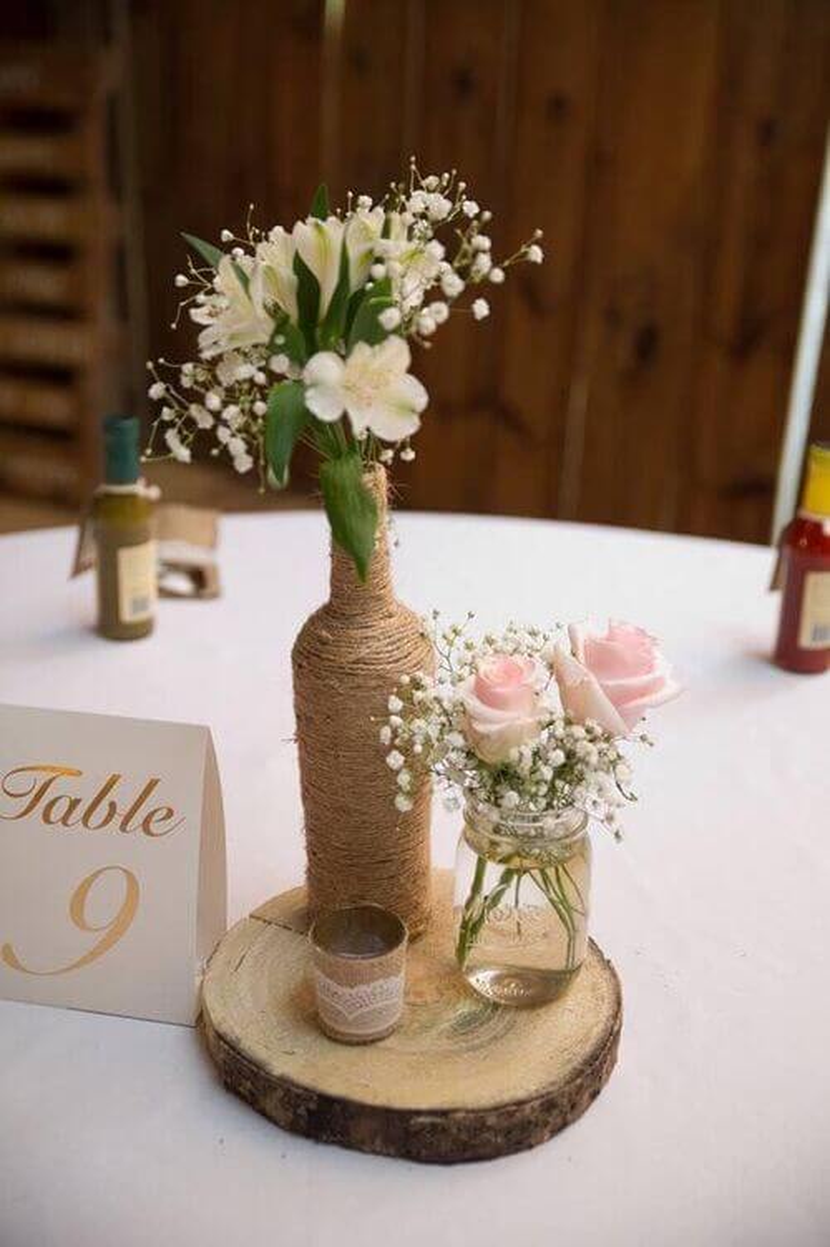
width across the mason jar at pixel (522, 902) ... 0.08 meters
the flower arrangement in bottle at pixel (327, 337) - width ... 0.23 meters
3D dist the flower arrangement in bottle at pixel (327, 337) to the jute twine wrapping at pixel (352, 746) ... 0.26 meters
the jute twine wrapping at pixel (352, 746) measured width ... 0.08 meters
greater longest dimension the mason jar at pixel (522, 902) vs the jute twine wrapping at pixel (352, 746) ... the jute twine wrapping
